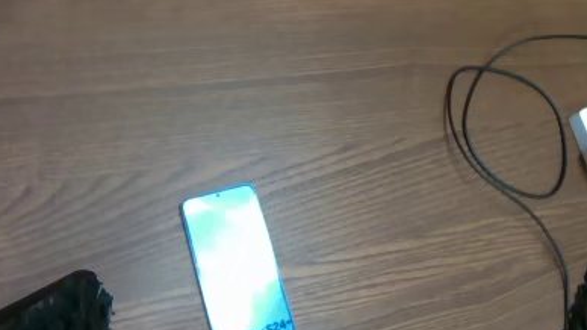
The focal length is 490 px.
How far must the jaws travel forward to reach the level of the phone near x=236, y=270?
29.8 centimetres from the fingertips.
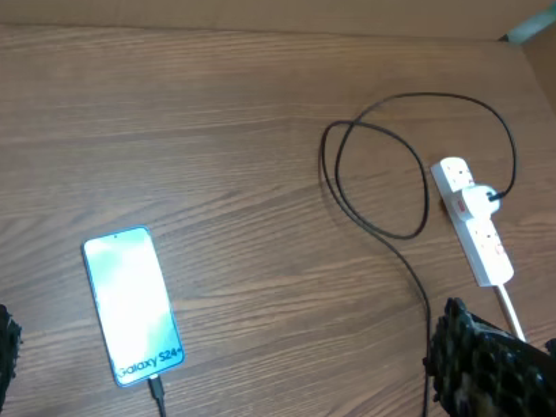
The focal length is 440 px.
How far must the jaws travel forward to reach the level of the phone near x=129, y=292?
30.5 centimetres from the fingertips.
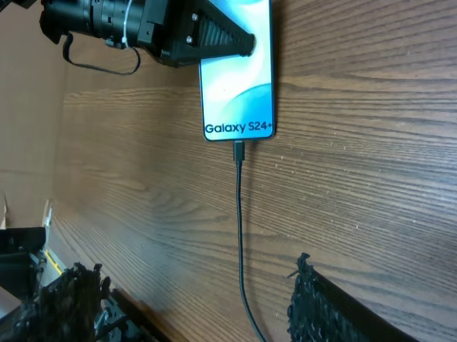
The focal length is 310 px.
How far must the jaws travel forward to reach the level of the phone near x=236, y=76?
25.9 centimetres from the fingertips.
